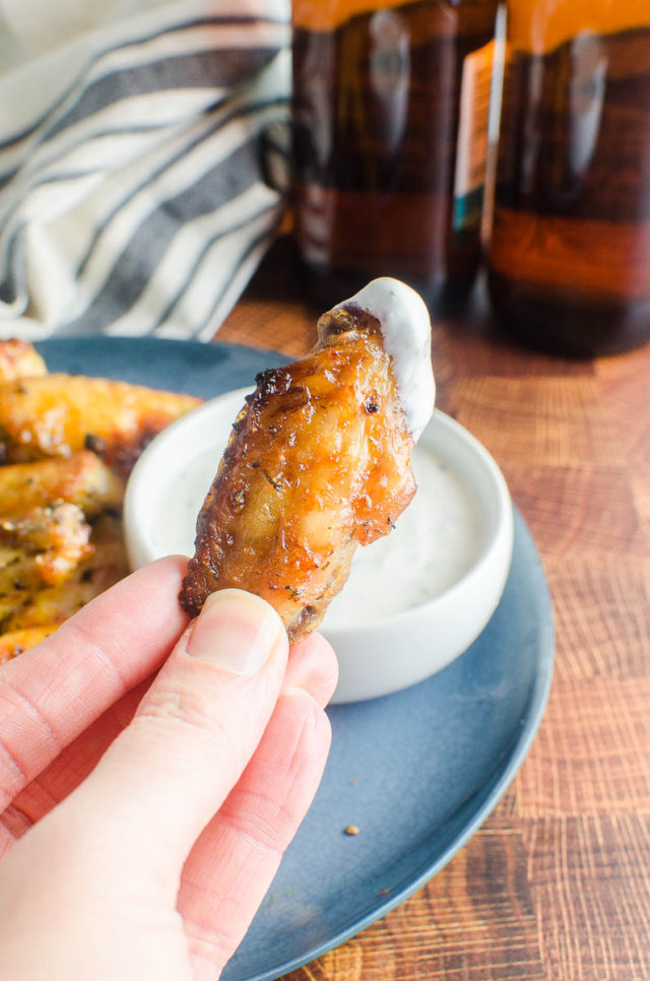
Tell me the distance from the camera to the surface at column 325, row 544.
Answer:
The surface at column 325, row 544 sits 294 millimeters from the camera.
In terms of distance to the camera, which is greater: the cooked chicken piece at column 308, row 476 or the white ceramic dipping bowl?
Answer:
In terms of distance to the camera, between the cooked chicken piece at column 308, row 476 and the white ceramic dipping bowl the larger belongs to the white ceramic dipping bowl.
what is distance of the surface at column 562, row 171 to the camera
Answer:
The range from the camera to the surface at column 562, row 171 is 483 millimeters.
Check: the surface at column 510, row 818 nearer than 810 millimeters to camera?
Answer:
Yes.
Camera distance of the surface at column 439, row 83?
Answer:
The distance from the camera to the surface at column 439, row 83 is 484 millimeters.
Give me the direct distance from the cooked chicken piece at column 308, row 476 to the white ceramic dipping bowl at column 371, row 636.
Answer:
The segment joining the cooked chicken piece at column 308, row 476 and the white ceramic dipping bowl at column 371, row 636 has a length of 64 millimeters.
